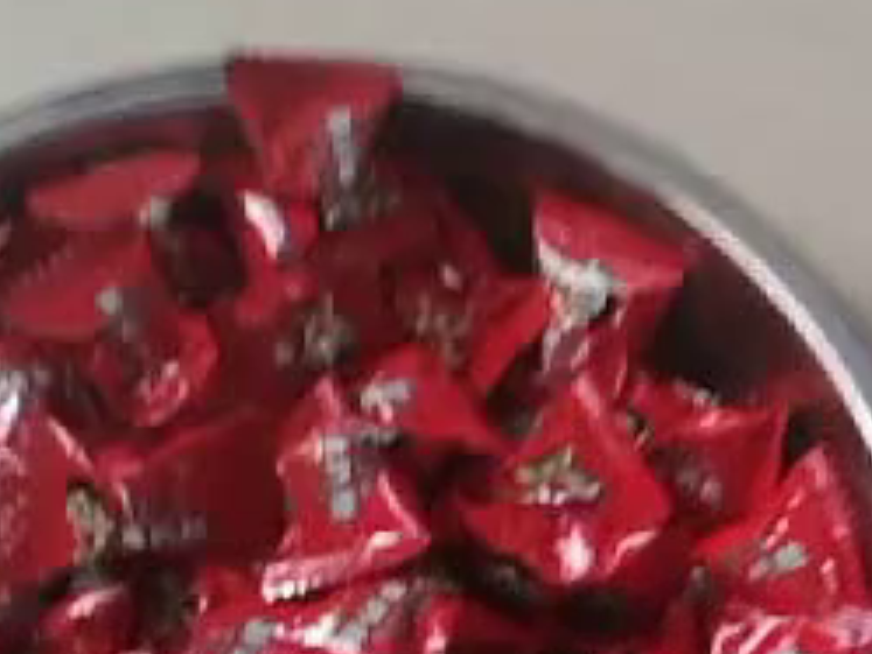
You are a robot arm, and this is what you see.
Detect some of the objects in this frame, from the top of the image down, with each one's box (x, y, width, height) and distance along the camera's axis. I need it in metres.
red wrapped candy: [224, 56, 175, 171], 0.290 m
red wrapped candy: [469, 192, 221, 207], 0.294 m
red wrapped candy: [350, 346, 154, 112], 0.298 m
red wrapped candy: [462, 374, 210, 217], 0.276 m
red wrapped candy: [627, 378, 157, 147], 0.287 m
red wrapped candy: [263, 381, 168, 217], 0.269 m
red wrapped candy: [700, 448, 172, 164], 0.274 m

